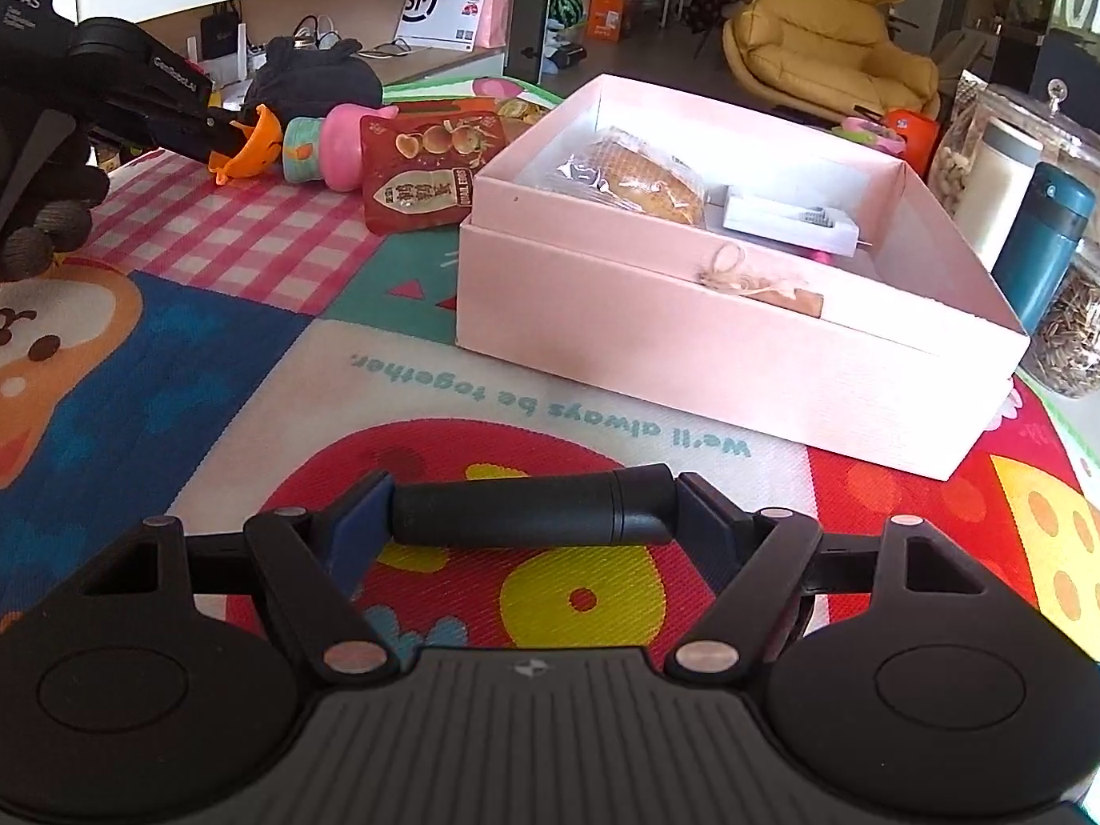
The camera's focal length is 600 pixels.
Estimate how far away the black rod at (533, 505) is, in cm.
15.0
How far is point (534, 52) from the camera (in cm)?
244.2
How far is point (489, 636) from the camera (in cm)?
13.6
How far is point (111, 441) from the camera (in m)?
0.16
